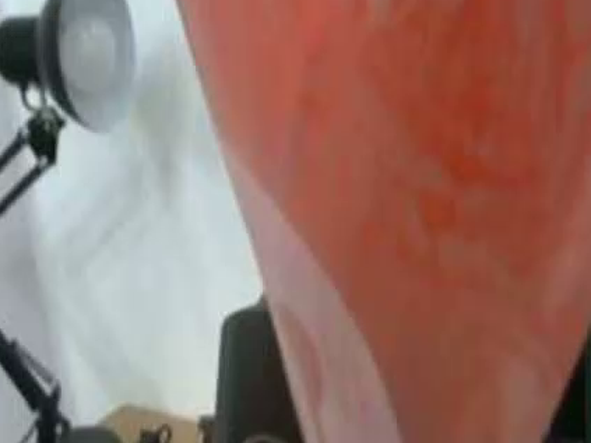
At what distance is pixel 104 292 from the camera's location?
1.010 metres

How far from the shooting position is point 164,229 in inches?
35.95

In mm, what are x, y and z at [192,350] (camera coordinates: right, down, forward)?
(-143, 133, 920)

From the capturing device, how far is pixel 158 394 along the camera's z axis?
0.979 meters

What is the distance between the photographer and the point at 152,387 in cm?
98.3

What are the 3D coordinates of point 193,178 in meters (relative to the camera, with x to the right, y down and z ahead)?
(-0.130, -0.039, 0.865)

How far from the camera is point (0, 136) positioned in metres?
1.055

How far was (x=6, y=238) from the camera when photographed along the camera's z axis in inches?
41.79

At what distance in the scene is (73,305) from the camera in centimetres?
106.2

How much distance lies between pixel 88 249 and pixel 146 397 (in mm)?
187

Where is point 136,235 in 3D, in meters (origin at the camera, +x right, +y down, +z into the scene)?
(-0.223, 0.016, 0.945)

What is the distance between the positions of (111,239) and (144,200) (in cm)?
9.1

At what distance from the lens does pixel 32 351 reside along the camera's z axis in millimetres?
1099

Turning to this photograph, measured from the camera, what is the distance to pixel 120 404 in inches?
40.69
